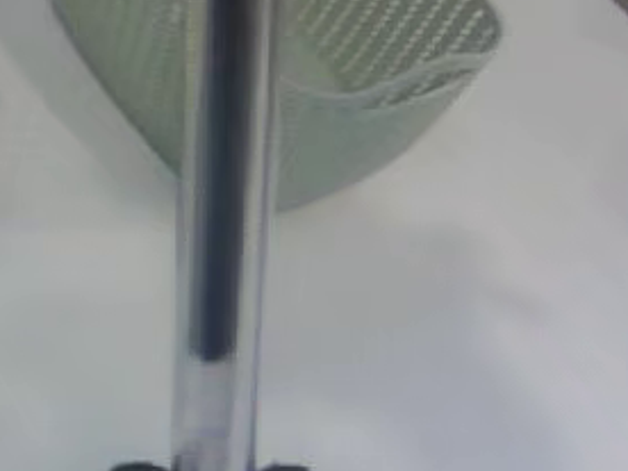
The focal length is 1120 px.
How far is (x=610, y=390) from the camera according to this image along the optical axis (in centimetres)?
53.0

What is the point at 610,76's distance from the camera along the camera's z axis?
0.705 meters

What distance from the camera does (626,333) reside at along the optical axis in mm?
560

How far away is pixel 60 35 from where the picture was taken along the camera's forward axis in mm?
549

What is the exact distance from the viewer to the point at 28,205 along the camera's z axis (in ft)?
1.547

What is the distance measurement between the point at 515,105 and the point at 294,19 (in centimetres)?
13.7

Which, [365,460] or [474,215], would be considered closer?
[365,460]

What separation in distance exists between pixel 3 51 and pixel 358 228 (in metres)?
0.190

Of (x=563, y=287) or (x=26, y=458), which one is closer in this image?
(x=26, y=458)

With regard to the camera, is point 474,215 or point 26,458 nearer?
point 26,458

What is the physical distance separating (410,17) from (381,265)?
130 millimetres

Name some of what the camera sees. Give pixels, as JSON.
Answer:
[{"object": "clear pen", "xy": [217, 221]}]

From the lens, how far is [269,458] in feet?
1.430

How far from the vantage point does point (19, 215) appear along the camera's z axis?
46.7cm

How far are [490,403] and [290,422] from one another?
0.319 ft

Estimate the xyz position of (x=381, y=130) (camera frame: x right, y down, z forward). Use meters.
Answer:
(0.029, -0.045, 0.494)

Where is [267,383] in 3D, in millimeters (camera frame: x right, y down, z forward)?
(-19, 61, 458)

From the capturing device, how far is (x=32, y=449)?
398 mm
